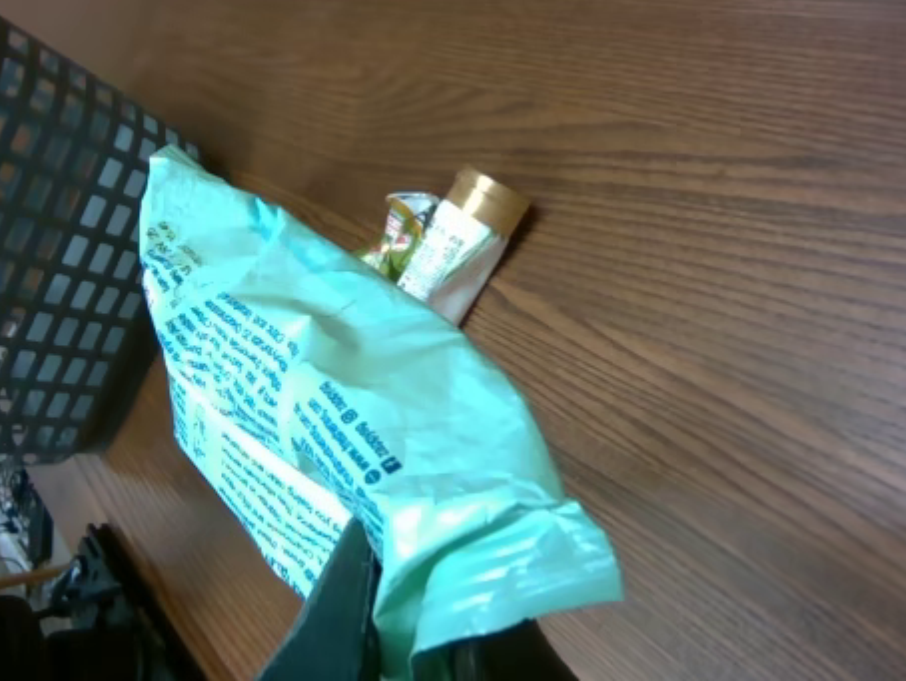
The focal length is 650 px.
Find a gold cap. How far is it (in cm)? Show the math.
Position in the image: (481, 194)
Edges: (453, 182), (519, 220)
Apparent span = √((519 - 453)² + (220 - 182)²) = 76 px
True span ≈ 4.6 cm
Depth = focal length · true span / apparent span = 650 · 4.6 / 76 = 39.3 cm
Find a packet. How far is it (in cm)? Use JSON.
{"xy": [348, 412], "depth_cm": 8.7}
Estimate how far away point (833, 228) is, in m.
0.310
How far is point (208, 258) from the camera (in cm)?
11.8
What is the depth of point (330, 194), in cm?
54.2
